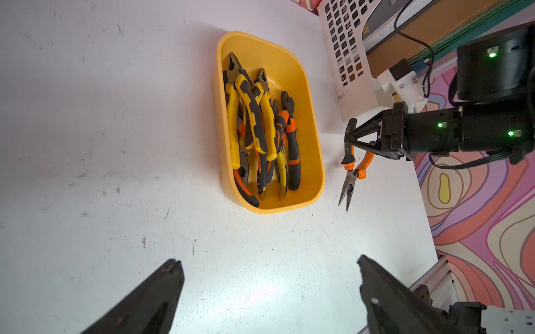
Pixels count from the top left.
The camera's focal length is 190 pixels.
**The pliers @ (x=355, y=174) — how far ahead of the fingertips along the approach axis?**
Looks like 26.9 cm.

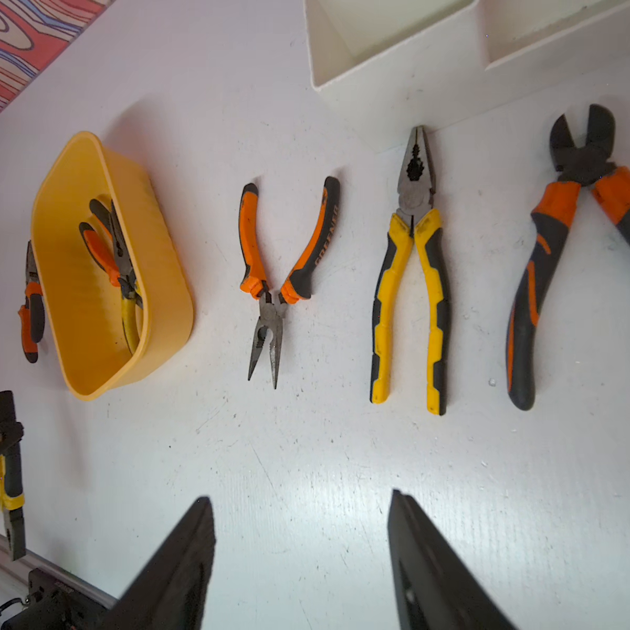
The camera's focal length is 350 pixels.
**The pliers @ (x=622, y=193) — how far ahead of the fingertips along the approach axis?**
Looks like 13.0 cm.

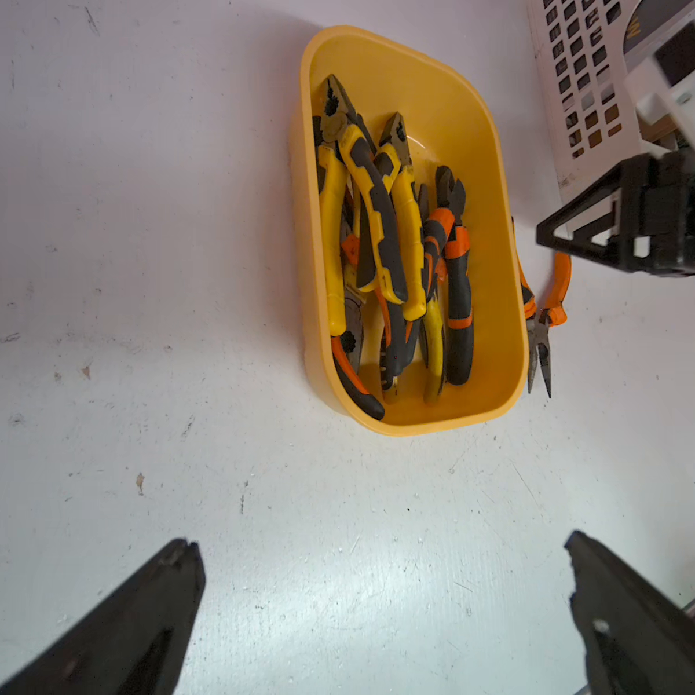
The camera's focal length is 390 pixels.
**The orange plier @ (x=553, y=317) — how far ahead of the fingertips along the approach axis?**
Looks like 28.9 cm.

